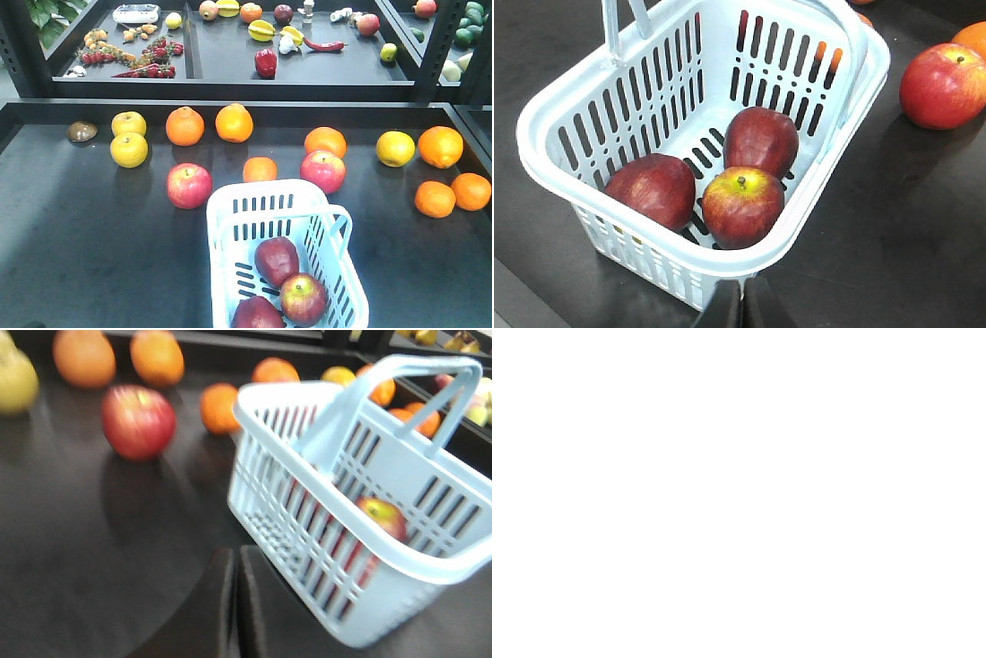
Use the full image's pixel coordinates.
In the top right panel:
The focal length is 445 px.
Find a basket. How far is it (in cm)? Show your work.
Pixel: (572, 82)
Opposite edges: (595, 50), (824, 187)
Span in pixels = √((824 - 595)² + (187 - 50)²) = 267 px
Actual span ≈ 19.8 cm
Distance from the camera = focal length × actual span / span in pixels = 445 × 19.8 / 267 = 33.0 cm
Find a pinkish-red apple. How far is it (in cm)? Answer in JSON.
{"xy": [944, 85], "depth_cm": 49.2}
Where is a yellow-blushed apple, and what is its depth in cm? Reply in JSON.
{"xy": [743, 206], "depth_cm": 36.1}
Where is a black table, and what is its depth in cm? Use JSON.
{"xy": [884, 260], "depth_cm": 44.6}
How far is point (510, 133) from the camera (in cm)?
48.1
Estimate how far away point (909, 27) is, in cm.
70.7
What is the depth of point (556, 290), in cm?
38.4
